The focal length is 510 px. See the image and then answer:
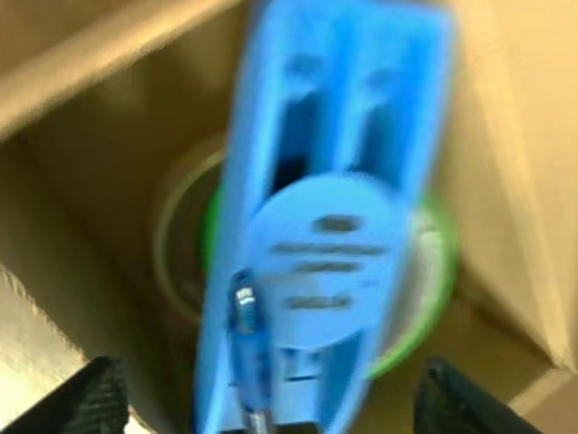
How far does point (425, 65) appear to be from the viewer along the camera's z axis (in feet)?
0.457

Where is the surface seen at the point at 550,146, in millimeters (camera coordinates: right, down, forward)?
(93, -25, 181)

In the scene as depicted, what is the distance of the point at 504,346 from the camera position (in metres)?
0.228

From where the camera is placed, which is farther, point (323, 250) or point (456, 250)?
point (456, 250)

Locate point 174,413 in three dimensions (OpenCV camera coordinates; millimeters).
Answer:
(-39, 66, 169)

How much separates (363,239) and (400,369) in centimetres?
12.0

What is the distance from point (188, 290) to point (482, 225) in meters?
0.129

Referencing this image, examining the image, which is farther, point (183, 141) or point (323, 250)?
point (183, 141)

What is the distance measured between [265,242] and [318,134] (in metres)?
0.033

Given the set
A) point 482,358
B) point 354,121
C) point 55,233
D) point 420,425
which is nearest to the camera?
point 420,425

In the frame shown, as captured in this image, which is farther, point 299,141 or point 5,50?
point 5,50

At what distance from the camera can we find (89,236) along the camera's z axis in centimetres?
21.4

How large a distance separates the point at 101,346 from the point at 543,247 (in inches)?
5.92

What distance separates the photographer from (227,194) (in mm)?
141

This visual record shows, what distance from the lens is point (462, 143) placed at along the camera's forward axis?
6.90 inches

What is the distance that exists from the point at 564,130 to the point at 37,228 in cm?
19.0

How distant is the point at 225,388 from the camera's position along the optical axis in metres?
0.159

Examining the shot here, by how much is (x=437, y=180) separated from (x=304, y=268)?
0.089m

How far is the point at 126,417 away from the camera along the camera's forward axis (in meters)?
0.096

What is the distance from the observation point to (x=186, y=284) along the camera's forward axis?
0.747 ft

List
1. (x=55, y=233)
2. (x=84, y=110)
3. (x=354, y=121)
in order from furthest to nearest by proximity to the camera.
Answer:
(x=84, y=110)
(x=55, y=233)
(x=354, y=121)

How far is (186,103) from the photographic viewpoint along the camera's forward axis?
21.3 cm

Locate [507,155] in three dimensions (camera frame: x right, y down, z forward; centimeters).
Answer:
(7.0, -2.0, 16.1)
